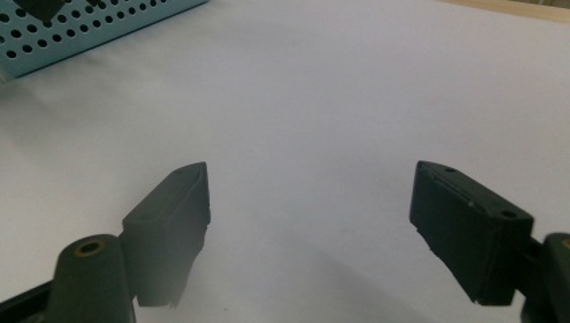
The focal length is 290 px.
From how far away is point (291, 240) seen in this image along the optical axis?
0.157 meters

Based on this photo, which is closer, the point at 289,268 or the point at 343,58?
the point at 289,268

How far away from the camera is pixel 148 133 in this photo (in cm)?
22.9

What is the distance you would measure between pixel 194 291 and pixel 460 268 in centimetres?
11.8

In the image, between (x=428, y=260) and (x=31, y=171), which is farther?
(x=31, y=171)

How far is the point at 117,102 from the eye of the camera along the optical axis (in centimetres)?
26.4

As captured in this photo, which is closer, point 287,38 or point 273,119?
point 273,119

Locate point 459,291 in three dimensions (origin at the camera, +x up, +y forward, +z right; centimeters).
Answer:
(-6.0, 13.3, 8.0)

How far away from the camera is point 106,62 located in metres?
0.320

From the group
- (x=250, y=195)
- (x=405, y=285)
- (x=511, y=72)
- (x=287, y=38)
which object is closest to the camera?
(x=405, y=285)

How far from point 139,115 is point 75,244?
0.684ft

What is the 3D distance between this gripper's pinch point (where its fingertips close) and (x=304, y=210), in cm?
6.1

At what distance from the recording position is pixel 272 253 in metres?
0.153

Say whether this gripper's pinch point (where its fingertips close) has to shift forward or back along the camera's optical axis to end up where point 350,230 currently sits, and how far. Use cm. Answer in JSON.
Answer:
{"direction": "forward", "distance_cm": 4.6}

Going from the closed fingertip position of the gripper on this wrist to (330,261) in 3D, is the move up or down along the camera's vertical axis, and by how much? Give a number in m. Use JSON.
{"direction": "down", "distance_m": 0.044}

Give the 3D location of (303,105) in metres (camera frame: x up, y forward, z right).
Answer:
(0.045, 0.237, 0.015)

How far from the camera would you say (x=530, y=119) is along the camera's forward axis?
20.3 cm

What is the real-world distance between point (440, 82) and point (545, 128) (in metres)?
0.078

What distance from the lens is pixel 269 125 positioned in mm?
223

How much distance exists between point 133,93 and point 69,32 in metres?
0.138

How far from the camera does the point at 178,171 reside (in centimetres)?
9.0

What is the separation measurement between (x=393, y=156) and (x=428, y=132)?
0.036 m

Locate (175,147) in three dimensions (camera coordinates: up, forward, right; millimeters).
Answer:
(10, 216, -81)

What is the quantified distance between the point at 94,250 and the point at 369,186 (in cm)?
14.7

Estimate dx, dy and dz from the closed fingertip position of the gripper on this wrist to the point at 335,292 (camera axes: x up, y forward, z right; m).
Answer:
(-0.056, 0.025, 0.015)

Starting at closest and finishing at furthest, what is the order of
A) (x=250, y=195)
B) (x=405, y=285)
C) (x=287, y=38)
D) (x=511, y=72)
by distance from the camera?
(x=405, y=285) → (x=250, y=195) → (x=511, y=72) → (x=287, y=38)

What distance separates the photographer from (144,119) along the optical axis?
244mm
